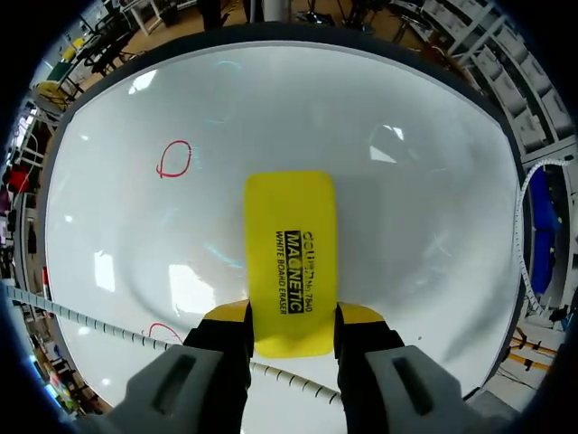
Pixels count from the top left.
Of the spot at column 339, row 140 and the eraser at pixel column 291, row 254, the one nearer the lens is the eraser at pixel column 291, row 254.
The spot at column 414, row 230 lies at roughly 130 mm from the camera.
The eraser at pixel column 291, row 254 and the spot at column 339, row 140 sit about 94 mm from each other.
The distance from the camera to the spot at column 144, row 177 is 123 mm.
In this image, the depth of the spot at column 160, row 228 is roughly 121 mm.
